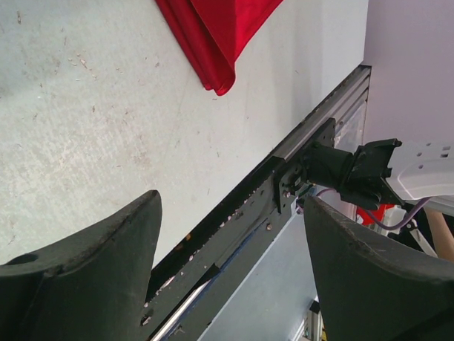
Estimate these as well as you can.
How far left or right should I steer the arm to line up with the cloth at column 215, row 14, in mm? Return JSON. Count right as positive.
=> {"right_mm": -14}
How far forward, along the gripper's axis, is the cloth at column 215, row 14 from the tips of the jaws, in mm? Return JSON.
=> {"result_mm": 175}
